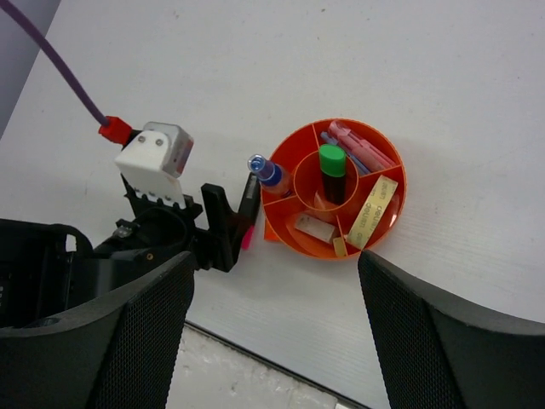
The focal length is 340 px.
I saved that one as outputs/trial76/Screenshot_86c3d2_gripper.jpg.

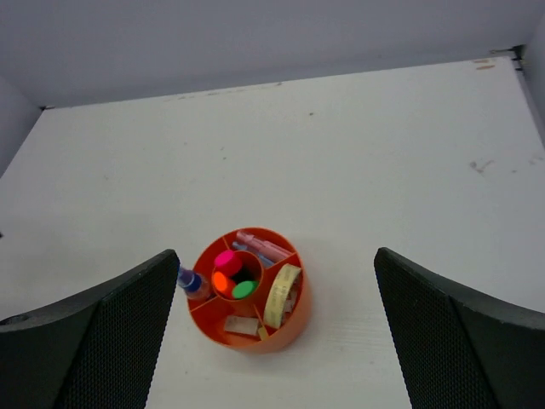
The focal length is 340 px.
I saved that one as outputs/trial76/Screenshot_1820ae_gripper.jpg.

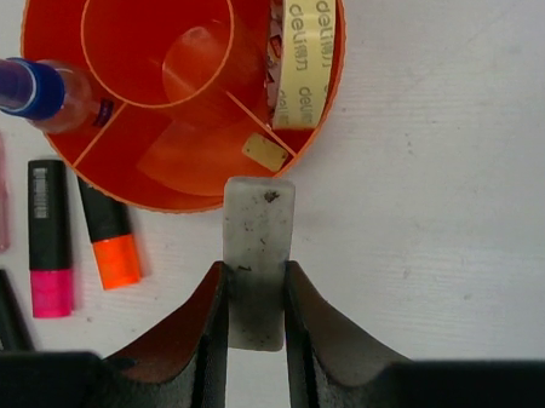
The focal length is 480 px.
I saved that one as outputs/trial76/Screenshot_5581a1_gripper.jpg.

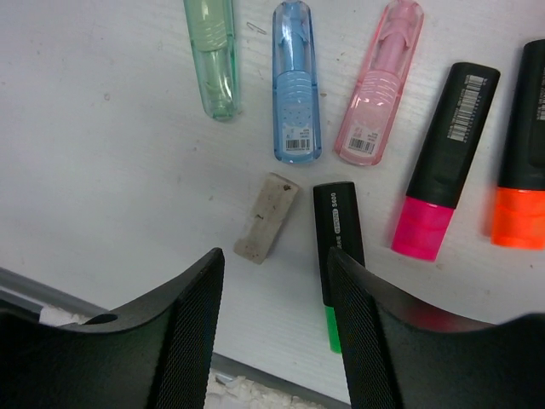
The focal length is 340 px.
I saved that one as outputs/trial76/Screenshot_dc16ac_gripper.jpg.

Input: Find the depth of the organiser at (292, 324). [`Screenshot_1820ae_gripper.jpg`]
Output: It's roughly 38 centimetres from the lens.
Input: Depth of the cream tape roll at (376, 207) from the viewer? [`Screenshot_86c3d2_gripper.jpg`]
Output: The camera is 29 centimetres from the cream tape roll at (376, 207).
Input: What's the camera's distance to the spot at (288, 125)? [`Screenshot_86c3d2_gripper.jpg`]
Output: 47 centimetres, roughly.
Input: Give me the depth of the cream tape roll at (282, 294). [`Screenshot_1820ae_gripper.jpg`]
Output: About 34 centimetres.
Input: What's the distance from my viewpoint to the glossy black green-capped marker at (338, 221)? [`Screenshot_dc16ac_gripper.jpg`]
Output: The camera is 19 centimetres from the glossy black green-capped marker at (338, 221).
